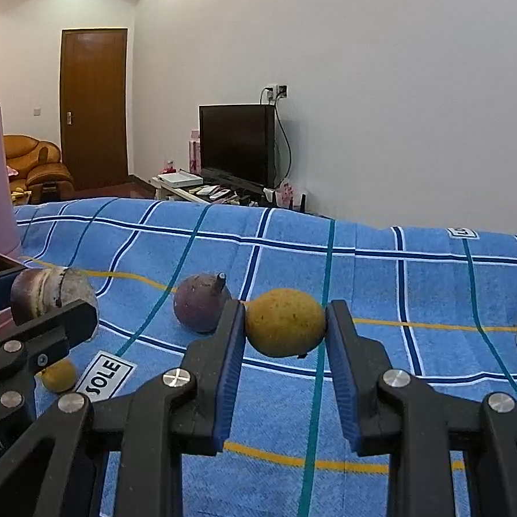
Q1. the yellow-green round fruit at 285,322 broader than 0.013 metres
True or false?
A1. true

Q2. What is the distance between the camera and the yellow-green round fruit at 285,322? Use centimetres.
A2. 10.9 centimetres

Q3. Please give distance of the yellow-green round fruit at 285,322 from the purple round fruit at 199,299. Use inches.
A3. 7.3 inches

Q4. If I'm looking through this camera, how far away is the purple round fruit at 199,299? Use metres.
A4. 0.278 metres

